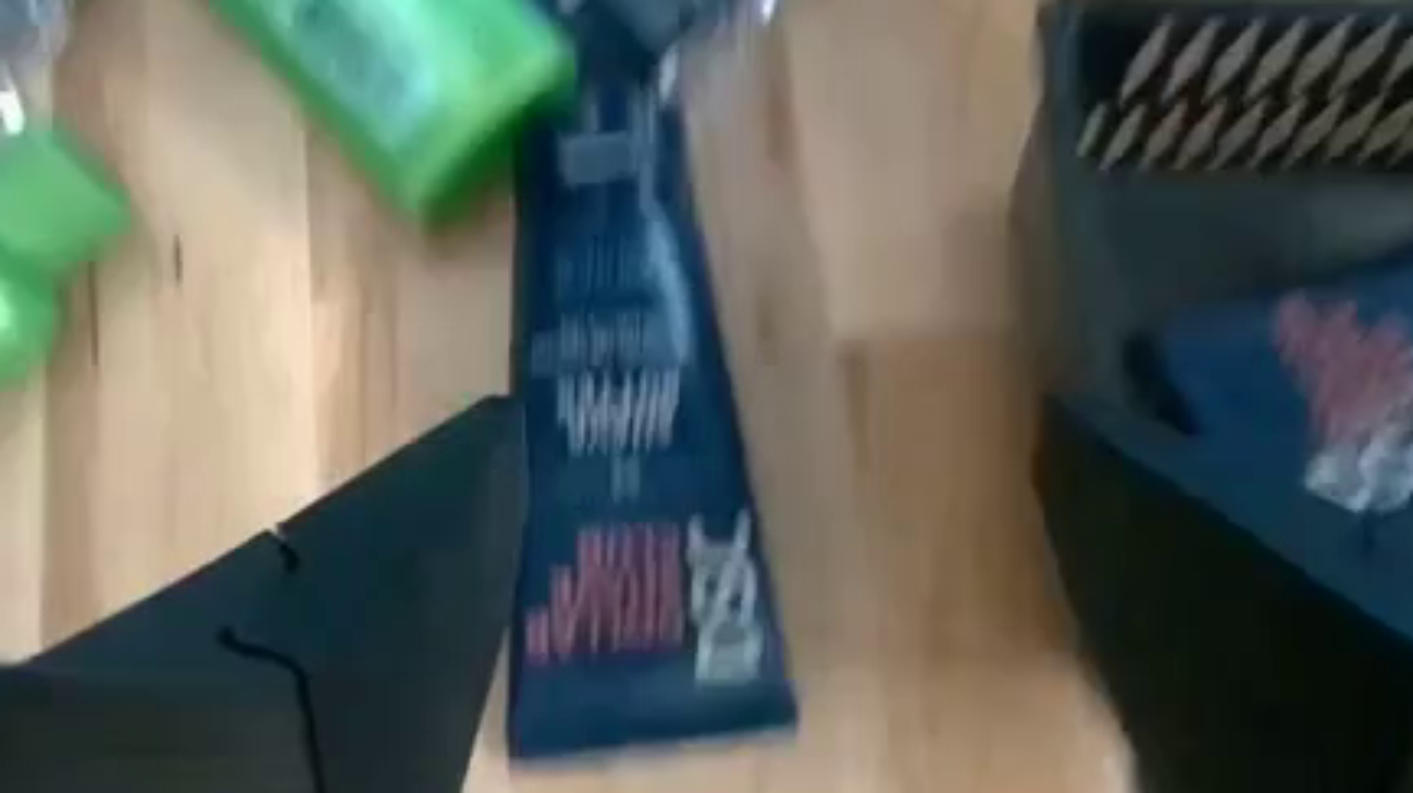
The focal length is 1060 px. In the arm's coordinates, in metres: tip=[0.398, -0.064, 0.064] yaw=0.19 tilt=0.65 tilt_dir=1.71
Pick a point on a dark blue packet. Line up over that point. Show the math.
Dark blue packet: pixel (647, 621)
Going straight down, the gripper lands at: (753, 474)
Error right in the image ≈ -0.017 m
Error up in the image ≈ -0.022 m
Image right, in the arm's axes = (cos(yaw), sin(yaw)) = (cos(0.19), sin(0.19)) = (0.982, 0.189)
Image up, in the arm's axes = (-sin(yaw), cos(yaw)) = (-0.189, 0.982)
Move = error right × image right + error up × image up = -0.017 × (0.982, 0.189) + (-0.022) × (-0.189, 0.982) = (-0.013, -0.025) m
New position = tip + move = (0.398, -0.064) + (-0.013, -0.025) = (0.385, -0.089) m
Length of the move = √((-0.013)² + (-0.025)²) = 0.028 m
Lined up before moving (within 0.02 m)? 0.028 ≥ 0.02, so no
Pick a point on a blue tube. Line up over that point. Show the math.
Blue tube: pixel (1391, 376)
Going straight down, the gripper lands at: (753, 474)
Error right in the image ≈ 0.106 m
Error up in the image ≈ 0.016 m
Image right, in the arm's axes = (cos(yaw), sin(yaw)) = (cos(0.19), sin(0.19)) = (0.982, 0.189)
Image up, in the arm's axes = (-sin(yaw), cos(yaw)) = (-0.189, 0.982)
Move = error right × image right + error up × image up = 0.106 × (0.982, 0.189) + 0.016 × (-0.189, 0.982) = (0.101, 0.036) m
New position = tip + move = (0.398, -0.064) + (0.101, 0.036) = (0.499, -0.028) m
Length of the move = √(0.101² + 0.036²) = 0.107 m
Lined up before moving (within 0.02 m)? 0.107 ≥ 0.02, so no
